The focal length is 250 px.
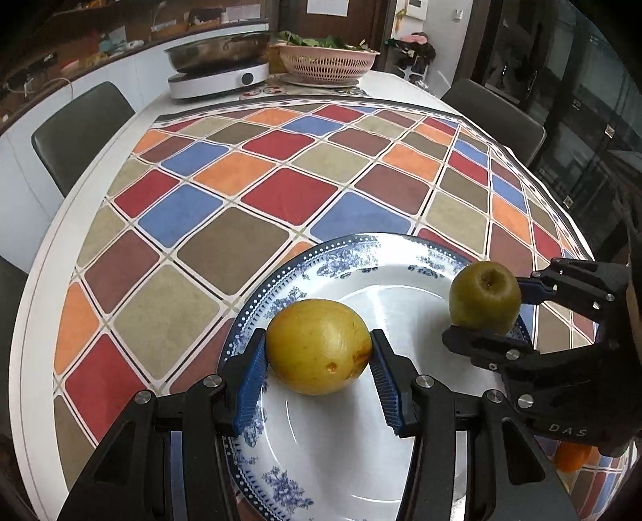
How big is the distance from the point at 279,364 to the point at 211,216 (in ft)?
0.51

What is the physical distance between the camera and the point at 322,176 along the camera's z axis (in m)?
0.23

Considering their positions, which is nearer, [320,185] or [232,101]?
[320,185]

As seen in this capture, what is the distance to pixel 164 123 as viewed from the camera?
1.074ft

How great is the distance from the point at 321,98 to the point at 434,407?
19.92 inches

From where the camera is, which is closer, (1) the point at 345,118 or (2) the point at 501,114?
(1) the point at 345,118

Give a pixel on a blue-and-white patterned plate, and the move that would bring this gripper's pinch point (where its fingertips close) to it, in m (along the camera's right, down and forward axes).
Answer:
(353, 256), offset (0.024, -0.046, 0.037)

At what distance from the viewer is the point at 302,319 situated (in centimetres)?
9.9

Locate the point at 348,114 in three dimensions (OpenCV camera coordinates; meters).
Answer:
(0.049, -0.263, 0.348)

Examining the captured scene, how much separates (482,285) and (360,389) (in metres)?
0.09

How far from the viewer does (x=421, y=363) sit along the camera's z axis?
13.7cm

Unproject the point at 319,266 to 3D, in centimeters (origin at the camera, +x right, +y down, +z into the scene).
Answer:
(0.1, -0.4, 16.0)

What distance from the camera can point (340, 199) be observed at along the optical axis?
217mm

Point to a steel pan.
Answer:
(217, 52)

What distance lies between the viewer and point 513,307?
0.10 m

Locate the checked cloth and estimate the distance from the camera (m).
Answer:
[281, 180], 0.228 m

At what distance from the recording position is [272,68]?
0.48 metres

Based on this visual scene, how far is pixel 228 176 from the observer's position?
0.23 meters

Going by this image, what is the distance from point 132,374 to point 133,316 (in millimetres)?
43

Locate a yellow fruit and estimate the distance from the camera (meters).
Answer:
(318, 346), 0.091 meters
